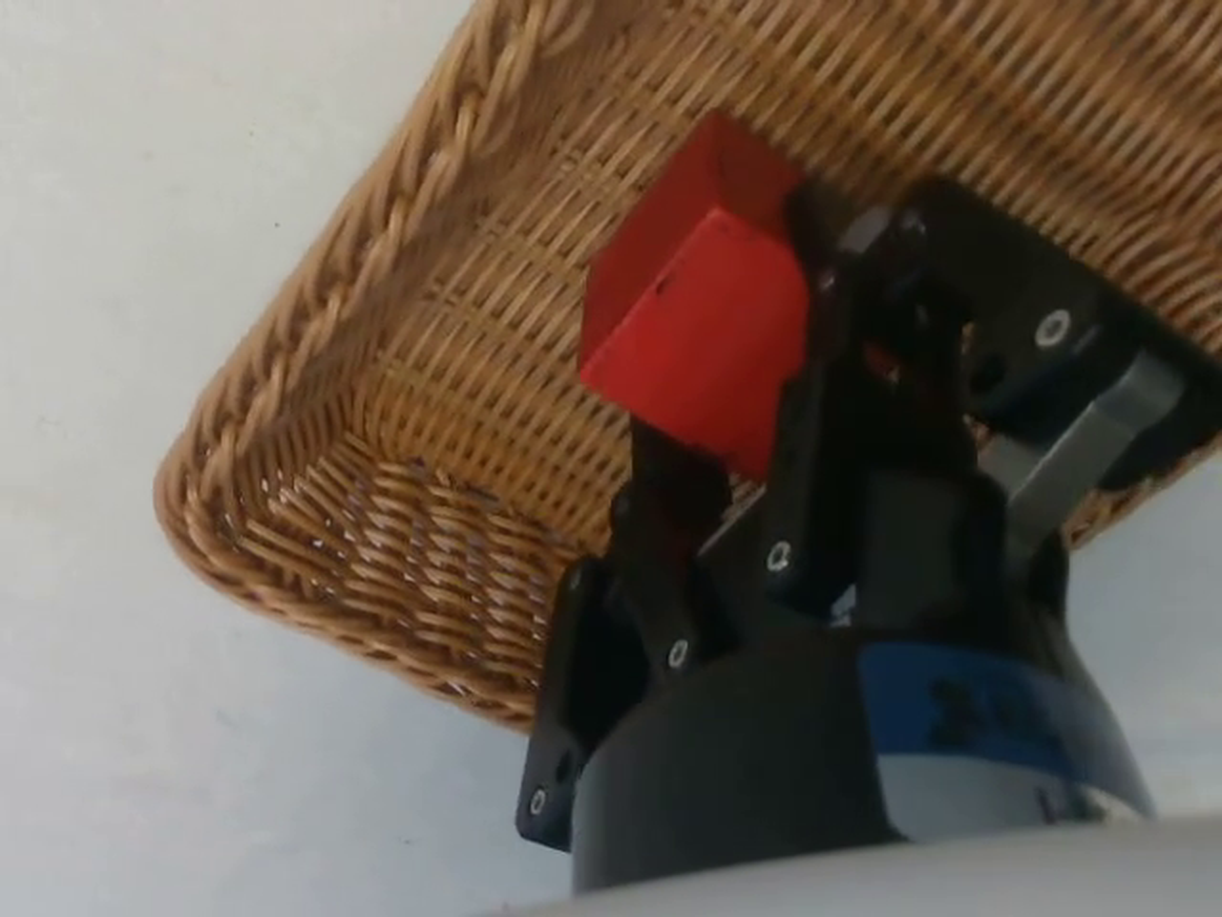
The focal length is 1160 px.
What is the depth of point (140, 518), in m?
0.371
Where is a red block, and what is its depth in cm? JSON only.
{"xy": [692, 325], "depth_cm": 23.6}
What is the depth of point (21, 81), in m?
0.278
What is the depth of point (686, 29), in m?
0.259
